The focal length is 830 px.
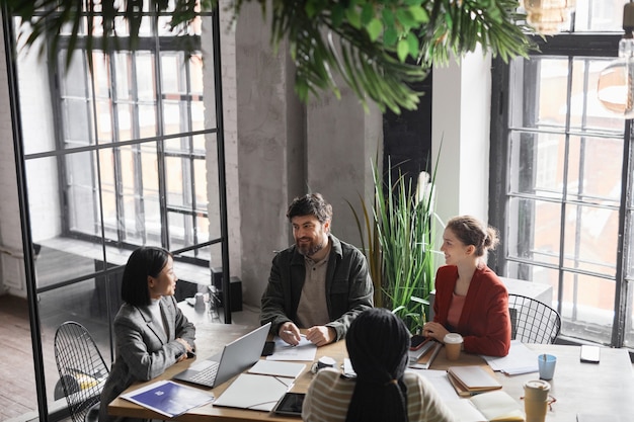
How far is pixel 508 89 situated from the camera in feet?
15.5

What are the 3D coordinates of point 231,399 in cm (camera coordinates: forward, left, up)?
(302, 31, -68)

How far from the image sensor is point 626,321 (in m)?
4.59

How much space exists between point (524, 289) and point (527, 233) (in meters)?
0.51

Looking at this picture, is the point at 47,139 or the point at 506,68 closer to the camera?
the point at 506,68

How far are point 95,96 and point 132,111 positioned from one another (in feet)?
1.35

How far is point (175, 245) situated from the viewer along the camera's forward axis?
4.81m

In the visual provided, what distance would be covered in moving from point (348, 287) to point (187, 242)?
1.62 meters

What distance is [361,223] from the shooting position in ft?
16.5

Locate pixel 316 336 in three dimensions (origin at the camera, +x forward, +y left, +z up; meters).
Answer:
(3.47, 0.00, -0.52)

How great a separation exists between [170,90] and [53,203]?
1.69 meters

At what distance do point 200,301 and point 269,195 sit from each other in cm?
89

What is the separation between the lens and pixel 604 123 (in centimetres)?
445

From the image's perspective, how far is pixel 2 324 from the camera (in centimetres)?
696

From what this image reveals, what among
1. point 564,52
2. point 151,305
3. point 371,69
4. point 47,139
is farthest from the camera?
point 47,139

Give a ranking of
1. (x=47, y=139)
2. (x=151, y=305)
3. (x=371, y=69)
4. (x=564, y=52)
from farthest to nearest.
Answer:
(x=47, y=139), (x=564, y=52), (x=151, y=305), (x=371, y=69)

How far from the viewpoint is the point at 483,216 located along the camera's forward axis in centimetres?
494

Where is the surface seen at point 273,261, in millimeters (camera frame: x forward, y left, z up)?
(3945, 203, -239)

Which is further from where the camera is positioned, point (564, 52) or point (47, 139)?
point (47, 139)

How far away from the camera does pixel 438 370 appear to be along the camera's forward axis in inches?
127

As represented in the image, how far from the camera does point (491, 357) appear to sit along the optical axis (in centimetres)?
336

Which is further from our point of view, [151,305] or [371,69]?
[151,305]

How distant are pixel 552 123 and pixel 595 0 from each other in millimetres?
697
